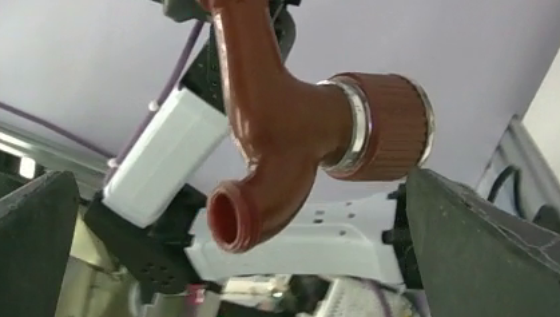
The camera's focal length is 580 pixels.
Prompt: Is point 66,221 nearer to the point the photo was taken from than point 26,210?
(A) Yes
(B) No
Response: B

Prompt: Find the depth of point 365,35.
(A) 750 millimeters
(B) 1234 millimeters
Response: A

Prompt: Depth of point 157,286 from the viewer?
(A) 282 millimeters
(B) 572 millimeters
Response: B

